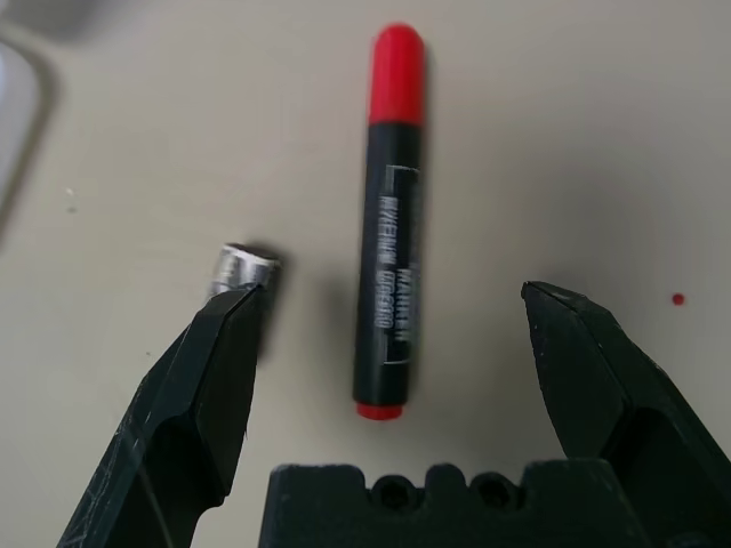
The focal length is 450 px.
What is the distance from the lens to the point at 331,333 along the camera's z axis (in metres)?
0.154

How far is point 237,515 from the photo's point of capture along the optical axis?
157 mm

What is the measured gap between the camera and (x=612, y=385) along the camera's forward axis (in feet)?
0.263

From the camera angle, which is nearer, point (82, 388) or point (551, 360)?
point (551, 360)

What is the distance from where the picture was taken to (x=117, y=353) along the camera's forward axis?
0.158 metres

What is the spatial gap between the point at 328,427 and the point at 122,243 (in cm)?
9.6

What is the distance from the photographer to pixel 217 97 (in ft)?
0.505

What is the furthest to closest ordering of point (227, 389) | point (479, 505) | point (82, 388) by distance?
1. point (82, 388)
2. point (227, 389)
3. point (479, 505)

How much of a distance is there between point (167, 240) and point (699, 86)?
183 mm

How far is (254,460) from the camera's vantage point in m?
0.156

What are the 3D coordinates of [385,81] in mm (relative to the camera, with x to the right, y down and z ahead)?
(8, -59, 139)

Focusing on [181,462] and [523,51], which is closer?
[181,462]

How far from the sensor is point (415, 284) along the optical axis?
14.4 cm

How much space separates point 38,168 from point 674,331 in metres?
0.225

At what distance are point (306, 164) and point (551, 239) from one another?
0.278ft

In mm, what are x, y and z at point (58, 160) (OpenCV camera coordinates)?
(-107, -41, 158)

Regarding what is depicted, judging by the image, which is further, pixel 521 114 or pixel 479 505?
pixel 521 114

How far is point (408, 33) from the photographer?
0.139m

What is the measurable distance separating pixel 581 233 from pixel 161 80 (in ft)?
0.497

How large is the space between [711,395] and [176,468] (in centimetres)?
16.0

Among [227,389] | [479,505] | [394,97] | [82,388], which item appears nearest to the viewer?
[479,505]

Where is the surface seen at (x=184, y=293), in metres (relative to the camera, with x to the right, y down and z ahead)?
(-0.061, 0.007, 0.156)

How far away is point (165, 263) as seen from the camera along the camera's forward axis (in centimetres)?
15.6
